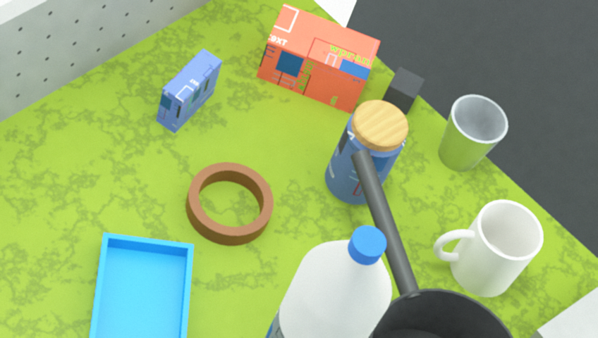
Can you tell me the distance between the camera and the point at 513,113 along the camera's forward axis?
1802mm

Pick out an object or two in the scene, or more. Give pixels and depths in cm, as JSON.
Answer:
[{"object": "bottle", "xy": [337, 290], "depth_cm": 95.8}, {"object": "box", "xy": [188, 91], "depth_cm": 128.5}]

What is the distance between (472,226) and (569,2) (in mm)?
498

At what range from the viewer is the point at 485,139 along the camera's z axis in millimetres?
1392

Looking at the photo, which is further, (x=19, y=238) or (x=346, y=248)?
(x=19, y=238)

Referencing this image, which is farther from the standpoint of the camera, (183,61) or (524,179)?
(524,179)

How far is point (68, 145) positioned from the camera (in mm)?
1286

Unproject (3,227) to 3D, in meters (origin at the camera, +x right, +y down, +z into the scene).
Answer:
(-0.323, 0.064, 1.209)

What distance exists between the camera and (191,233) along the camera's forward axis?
1.259 m

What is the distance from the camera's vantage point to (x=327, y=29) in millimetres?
1381

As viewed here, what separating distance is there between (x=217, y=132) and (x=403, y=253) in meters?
0.296

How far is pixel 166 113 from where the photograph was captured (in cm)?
131.0

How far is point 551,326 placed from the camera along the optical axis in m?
1.263

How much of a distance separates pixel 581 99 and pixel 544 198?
23.2 cm

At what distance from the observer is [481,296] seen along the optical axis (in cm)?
130.3

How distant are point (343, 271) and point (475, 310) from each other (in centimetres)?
29.2

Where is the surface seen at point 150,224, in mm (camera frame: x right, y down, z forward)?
(-168, 63, 1254)

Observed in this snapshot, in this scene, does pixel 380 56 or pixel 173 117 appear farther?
pixel 380 56
